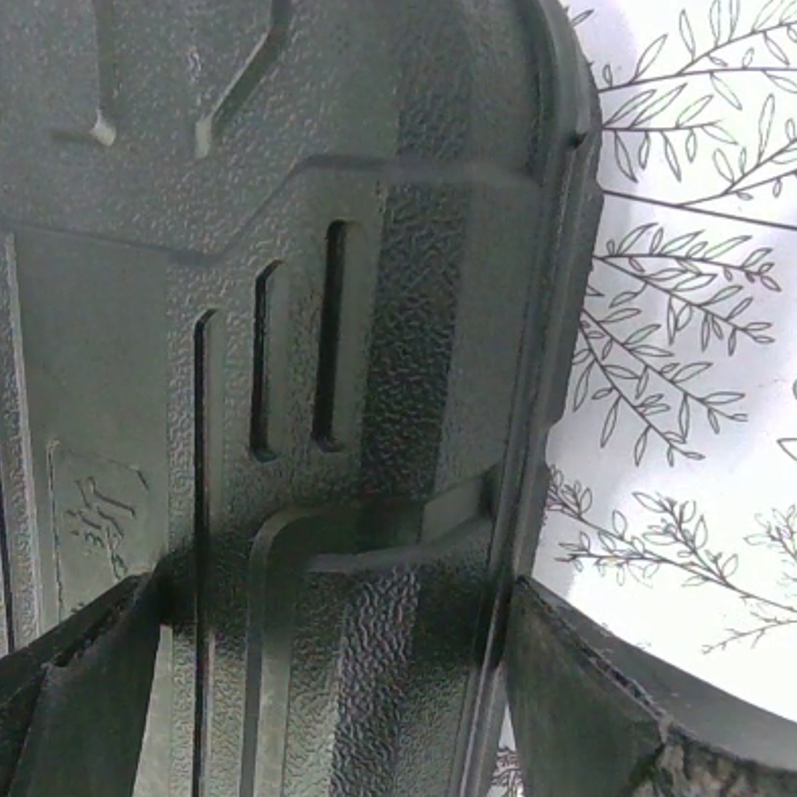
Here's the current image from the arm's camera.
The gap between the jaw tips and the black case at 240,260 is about 6.5 centimetres.
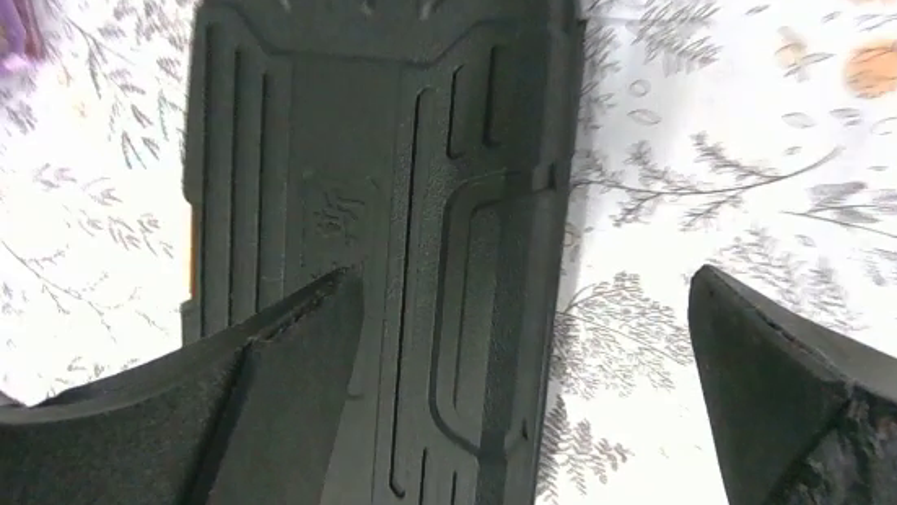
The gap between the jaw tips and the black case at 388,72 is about 9.3 centimetres.
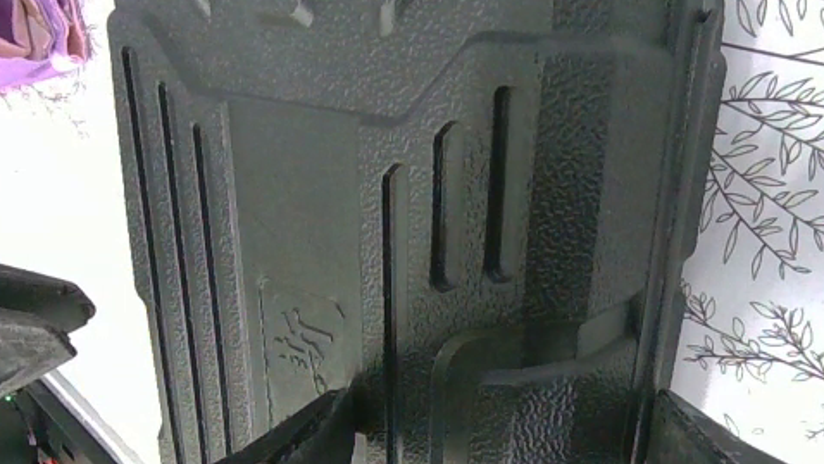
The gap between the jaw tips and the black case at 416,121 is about 6.5 centimetres.
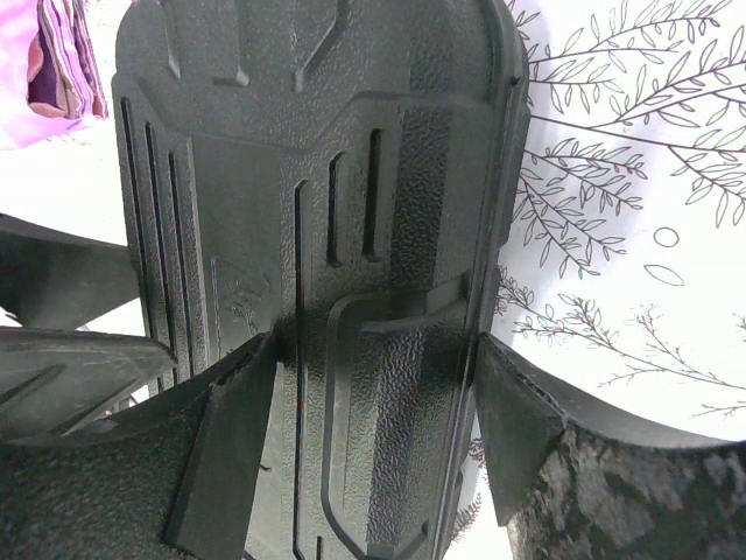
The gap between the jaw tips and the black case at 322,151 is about 6.6 centimetres.
